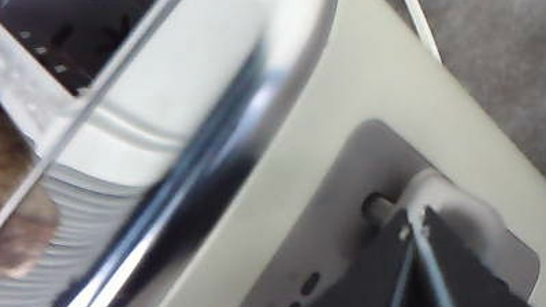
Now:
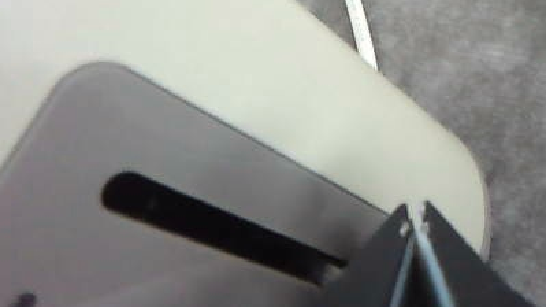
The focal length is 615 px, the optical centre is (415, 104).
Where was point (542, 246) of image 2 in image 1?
out of view
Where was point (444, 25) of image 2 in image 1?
[515, 76]
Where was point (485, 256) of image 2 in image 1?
out of view
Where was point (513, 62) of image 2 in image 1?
out of view
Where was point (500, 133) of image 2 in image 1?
out of view
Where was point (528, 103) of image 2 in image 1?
out of view
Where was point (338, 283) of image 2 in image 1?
on the gripper
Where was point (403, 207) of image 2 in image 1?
on the gripper
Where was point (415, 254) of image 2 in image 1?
on the gripper
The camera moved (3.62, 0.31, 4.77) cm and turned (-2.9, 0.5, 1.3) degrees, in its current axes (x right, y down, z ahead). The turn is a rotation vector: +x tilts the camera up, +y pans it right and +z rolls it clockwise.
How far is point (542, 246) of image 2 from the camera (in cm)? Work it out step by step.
In image 1: out of view, so can't triangulate
Depth by eye ≈ 20.4 cm
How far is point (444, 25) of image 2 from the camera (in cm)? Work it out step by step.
In image 1: (515, 76)
Lens distortion: small
Corrected for the turn = (515, 76) rotated by (2.9, -0.5, -1.3) degrees = (509, 43)
Shift in x = 509 - 444 = 65 px
Pixels from centre = 509 - 415 = 94 px
Depth = (focal length · move right - pixels from centre · move ahead) / shift = (615 · 3.62 - 94 · 4.77) / 65 = (2226.3 - 448.38) / 65 = 1777.92 / 65 = 27.4 cm
